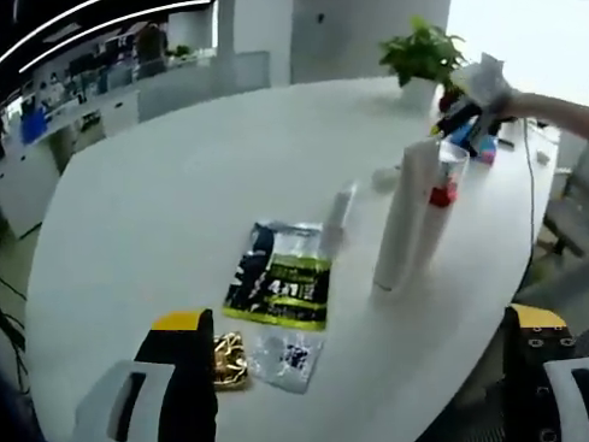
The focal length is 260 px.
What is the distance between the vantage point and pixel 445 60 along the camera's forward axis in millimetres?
660

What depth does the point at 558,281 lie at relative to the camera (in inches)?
6.59

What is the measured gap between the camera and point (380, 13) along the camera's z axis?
1.781 meters

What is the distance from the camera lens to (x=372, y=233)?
1.136 ft

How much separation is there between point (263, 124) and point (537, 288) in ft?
2.381

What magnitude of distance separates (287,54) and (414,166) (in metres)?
2.863

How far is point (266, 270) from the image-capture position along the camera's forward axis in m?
0.308

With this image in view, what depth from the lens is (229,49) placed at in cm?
214.0

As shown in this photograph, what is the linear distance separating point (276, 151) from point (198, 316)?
1.614 feet

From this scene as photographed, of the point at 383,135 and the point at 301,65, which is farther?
the point at 301,65

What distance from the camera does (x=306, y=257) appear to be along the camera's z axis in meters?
0.321

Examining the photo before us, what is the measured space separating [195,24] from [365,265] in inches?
228.41

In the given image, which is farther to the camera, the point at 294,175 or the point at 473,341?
the point at 294,175

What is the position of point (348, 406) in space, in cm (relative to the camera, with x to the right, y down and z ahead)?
(3.7, 16.9, 18.3)

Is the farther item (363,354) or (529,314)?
(363,354)

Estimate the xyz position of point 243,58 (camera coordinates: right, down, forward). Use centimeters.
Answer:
(-44.6, -118.8, 161.7)

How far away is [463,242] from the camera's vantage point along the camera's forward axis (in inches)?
12.31
